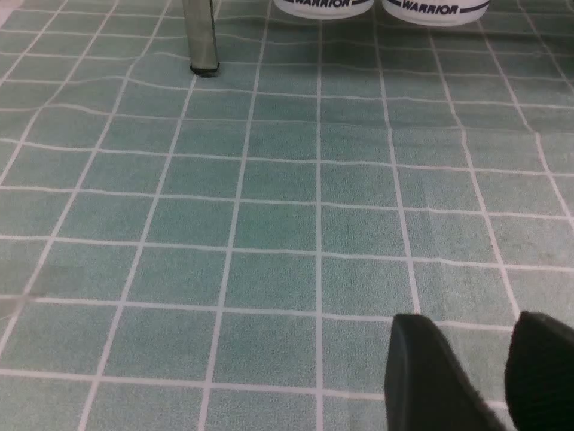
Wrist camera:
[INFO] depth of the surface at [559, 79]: 43.4cm
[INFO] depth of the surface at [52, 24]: 47.6cm
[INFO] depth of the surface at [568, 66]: 45.1cm
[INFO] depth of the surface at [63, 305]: 25.4cm
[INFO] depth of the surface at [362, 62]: 44.4cm
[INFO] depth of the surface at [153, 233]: 29.3cm
